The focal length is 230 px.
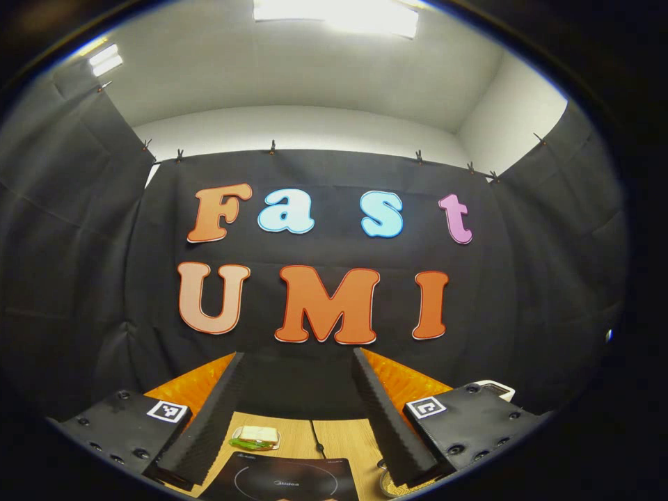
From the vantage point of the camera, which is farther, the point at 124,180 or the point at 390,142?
the point at 390,142

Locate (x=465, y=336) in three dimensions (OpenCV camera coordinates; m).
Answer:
(0.550, 0.375, 0.720)

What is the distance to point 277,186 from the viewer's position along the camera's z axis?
95.2cm

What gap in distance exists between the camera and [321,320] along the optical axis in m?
0.742

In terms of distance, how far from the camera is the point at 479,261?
0.868m

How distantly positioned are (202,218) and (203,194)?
0.162 meters

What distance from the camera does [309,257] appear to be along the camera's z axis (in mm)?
820

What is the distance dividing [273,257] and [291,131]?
5.770 ft

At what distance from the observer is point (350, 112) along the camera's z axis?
6.649 ft

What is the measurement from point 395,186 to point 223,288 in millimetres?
909

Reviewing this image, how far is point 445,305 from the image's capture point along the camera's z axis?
783mm

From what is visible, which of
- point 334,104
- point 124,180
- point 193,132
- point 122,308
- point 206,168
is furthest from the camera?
point 334,104

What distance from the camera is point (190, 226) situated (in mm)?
826

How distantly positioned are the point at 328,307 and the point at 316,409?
457 millimetres

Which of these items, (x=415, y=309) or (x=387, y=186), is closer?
(x=415, y=309)

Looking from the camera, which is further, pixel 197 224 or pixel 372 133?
pixel 372 133

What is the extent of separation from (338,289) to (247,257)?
0.368 metres

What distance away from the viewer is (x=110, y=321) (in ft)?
1.591

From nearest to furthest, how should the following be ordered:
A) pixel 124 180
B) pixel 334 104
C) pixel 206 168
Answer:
pixel 124 180 → pixel 206 168 → pixel 334 104

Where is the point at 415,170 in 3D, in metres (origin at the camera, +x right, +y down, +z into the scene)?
(0.450, -0.470, 1.060)

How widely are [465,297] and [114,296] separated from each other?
144.7 centimetres

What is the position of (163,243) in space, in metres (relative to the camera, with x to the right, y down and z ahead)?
(-0.743, -0.041, 0.768)

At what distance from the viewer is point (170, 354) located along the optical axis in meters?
0.637
